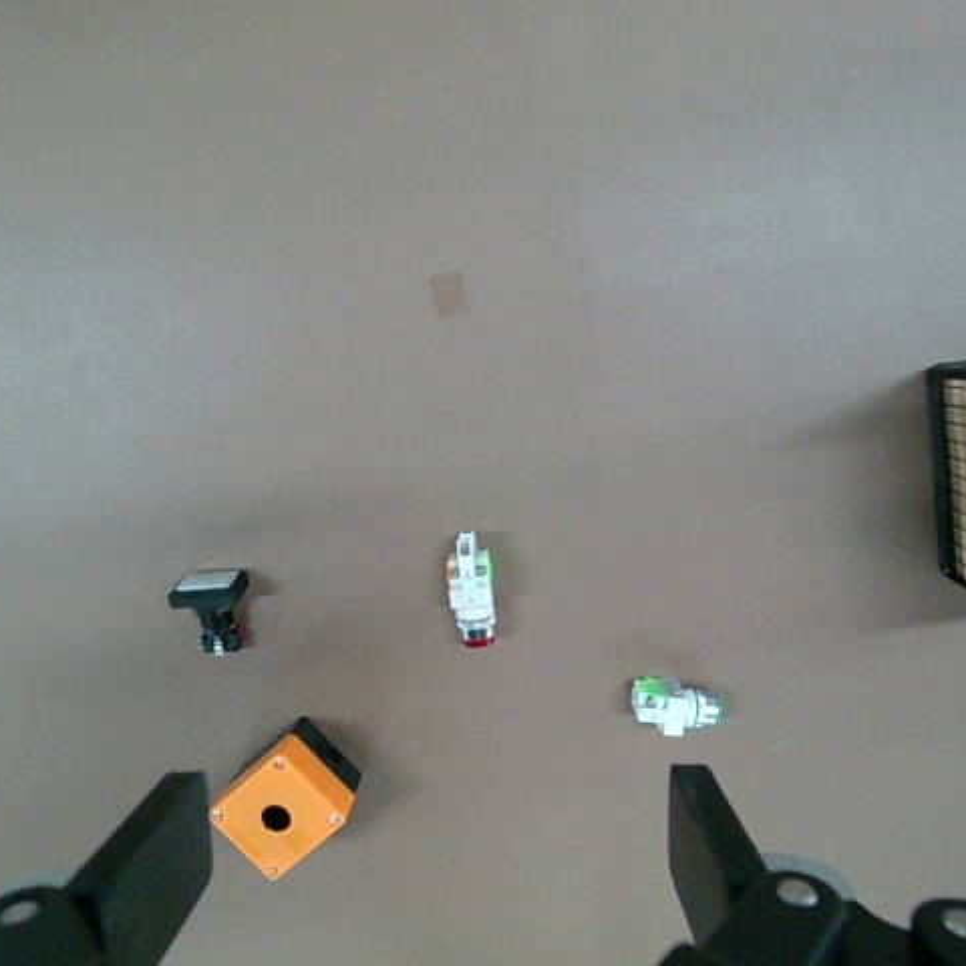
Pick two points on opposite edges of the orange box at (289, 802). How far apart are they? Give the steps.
Real span: about 7.7 cm
Edges: (252, 762), (325, 840)
Apparent span = sqrt((325 - 252)^2 + (840 - 762)^2) = 107 px
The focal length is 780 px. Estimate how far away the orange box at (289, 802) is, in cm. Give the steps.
Depth = focal length * real span / apparent span = 780 * 7.7 / 107 = 56.1 cm
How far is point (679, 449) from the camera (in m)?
0.565
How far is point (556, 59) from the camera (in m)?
0.519
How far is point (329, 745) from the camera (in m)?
0.610
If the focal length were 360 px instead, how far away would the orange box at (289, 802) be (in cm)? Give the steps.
Depth = focal length * real span / apparent span = 360 * 7.7 / 107 = 25.9 cm
